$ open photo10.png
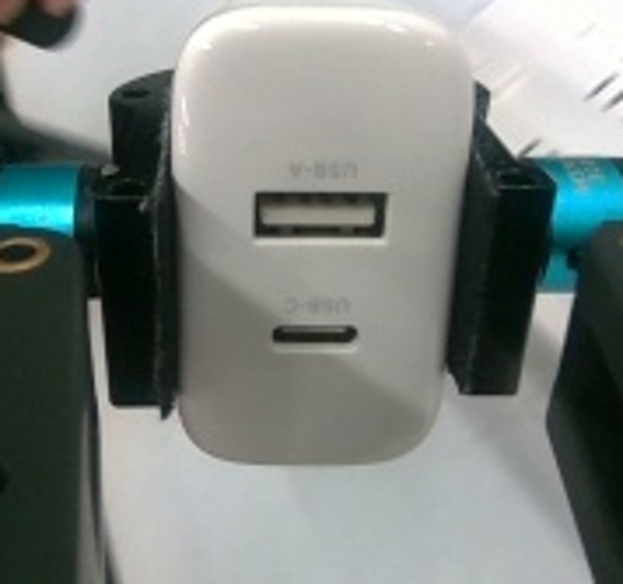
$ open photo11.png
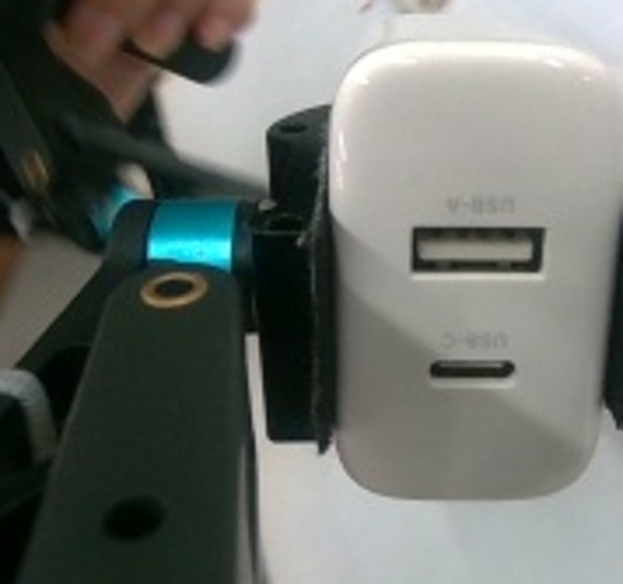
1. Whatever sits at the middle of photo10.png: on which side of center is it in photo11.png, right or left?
right
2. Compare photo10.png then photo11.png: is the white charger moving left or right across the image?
right
